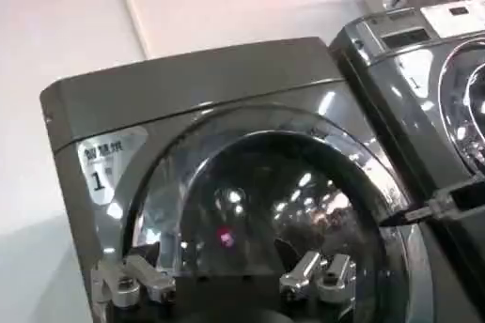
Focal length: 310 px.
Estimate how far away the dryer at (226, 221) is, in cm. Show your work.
Real size ≈ 59.5 cm
Endpoints: (77, 252), (400, 185)
Size in pixels = √((400 - 77)² + (252 - 185)²) = 330 px
Distance = focal length · real size / size in pixels = 310 · 59.5 / 330 = 55.9 cm
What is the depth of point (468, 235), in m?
0.640
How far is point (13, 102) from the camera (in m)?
1.325
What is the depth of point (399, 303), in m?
0.524
